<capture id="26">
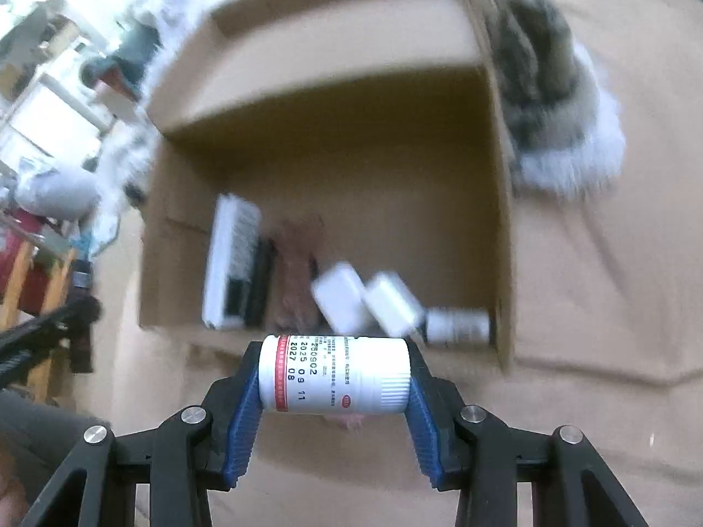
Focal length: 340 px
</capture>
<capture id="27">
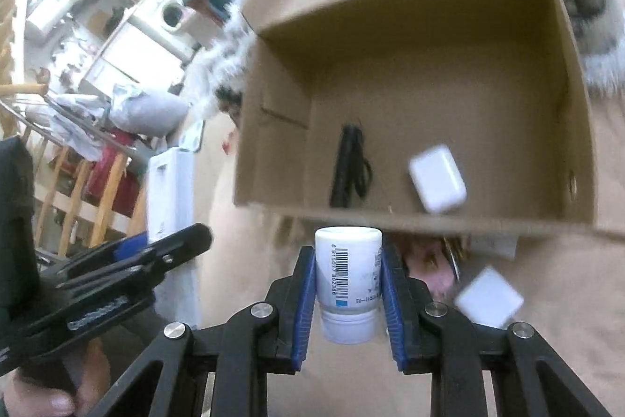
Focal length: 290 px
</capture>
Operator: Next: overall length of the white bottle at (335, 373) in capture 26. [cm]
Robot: 4.6
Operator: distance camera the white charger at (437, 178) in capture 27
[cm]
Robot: 23.9
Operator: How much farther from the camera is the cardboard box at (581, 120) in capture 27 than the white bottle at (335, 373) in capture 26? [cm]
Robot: 3.5
